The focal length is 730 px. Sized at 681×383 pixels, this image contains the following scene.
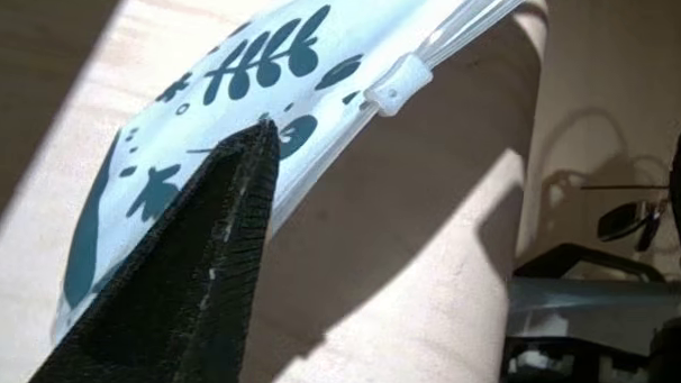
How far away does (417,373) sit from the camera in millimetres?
287

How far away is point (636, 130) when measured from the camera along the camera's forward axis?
130.1 centimetres

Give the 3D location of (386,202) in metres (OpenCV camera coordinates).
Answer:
(0.020, 0.005, 0.316)

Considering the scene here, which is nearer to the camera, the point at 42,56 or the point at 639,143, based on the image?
the point at 42,56

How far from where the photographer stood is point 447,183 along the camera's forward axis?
0.33 meters

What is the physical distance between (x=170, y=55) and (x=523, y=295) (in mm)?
641

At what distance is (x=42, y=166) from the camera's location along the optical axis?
0.30 m

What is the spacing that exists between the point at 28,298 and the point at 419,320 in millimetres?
146

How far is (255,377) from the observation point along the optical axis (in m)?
0.28

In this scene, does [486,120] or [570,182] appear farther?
[570,182]

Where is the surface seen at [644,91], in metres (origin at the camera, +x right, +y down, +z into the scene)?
(0.579, -0.191, 1.339)

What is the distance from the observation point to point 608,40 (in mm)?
1377

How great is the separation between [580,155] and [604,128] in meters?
0.08

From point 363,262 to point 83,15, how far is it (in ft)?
0.55

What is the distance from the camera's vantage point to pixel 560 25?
1375mm

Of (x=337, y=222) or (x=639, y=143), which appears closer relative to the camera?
(x=337, y=222)

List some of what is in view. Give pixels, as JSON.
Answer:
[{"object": "zip slider", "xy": [399, 85]}, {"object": "pouch", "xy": [327, 52]}]

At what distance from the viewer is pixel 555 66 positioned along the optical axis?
4.365 ft
